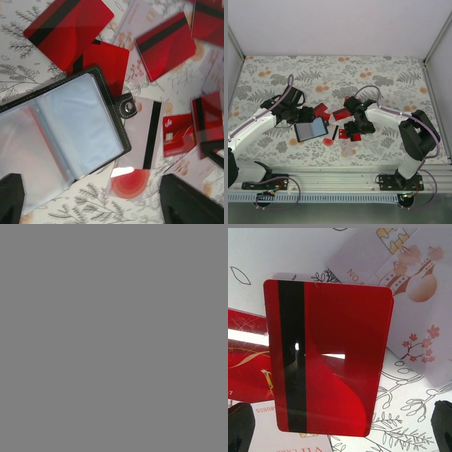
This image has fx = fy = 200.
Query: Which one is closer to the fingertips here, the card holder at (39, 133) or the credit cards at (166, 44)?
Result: the card holder
